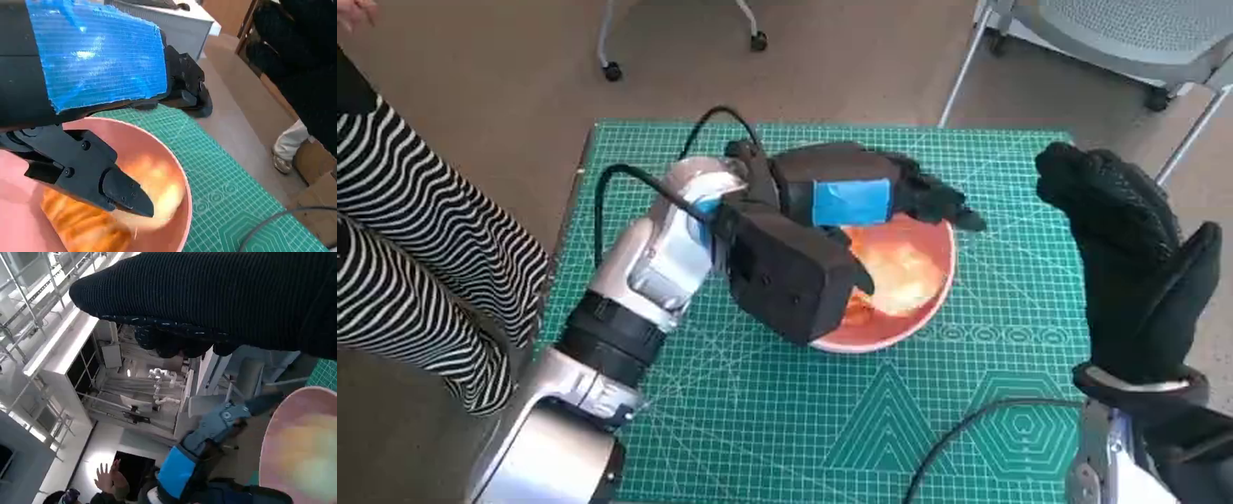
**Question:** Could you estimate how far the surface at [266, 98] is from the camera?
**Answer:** 7.6 feet.

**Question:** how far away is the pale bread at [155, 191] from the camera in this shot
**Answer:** 0.7 feet.

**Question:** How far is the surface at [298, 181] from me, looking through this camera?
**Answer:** 4.8 feet.

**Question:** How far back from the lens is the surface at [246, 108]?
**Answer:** 6.8 feet.

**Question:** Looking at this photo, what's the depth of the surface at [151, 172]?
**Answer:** 0.8 feet.

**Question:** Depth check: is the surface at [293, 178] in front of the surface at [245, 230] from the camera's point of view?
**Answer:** No.

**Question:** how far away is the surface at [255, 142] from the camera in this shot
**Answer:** 5.5 feet.

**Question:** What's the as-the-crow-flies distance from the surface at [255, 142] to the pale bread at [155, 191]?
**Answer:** 5.4 feet.

